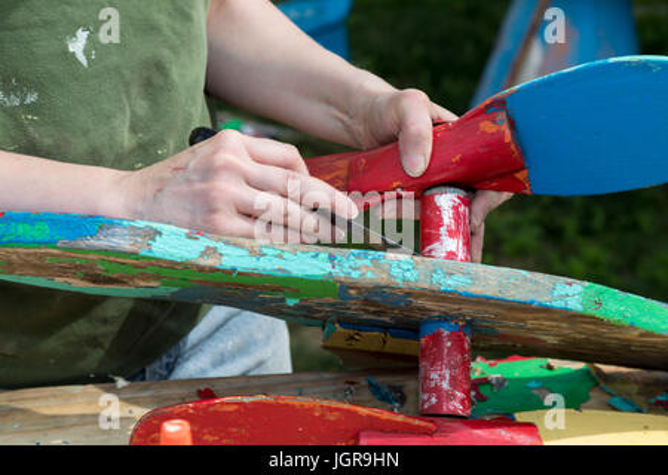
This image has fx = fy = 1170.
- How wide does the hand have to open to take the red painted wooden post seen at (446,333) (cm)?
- 3.4 cm.
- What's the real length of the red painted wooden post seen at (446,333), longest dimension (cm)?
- 17.0 cm.
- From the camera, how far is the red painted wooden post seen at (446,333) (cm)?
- 88.2 cm.
